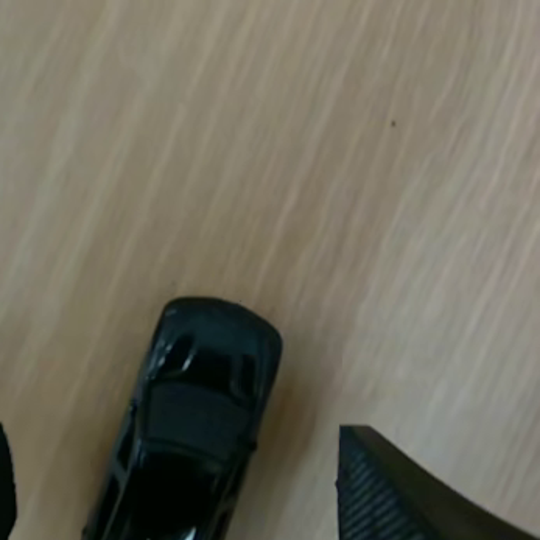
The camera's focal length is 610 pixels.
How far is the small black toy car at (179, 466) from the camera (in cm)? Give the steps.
Actual size ~ 2.7 cm
Endpoints: (117, 445), (240, 487)
Apparent size = sqrt((240 - 117)**2 + (487 - 445)**2) = 130 px
Depth = focal length * actual size / apparent size = 610 * 2.7 / 130 = 12.7 cm
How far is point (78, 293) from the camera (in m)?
0.139
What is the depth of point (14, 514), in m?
0.117
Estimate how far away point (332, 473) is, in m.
0.143
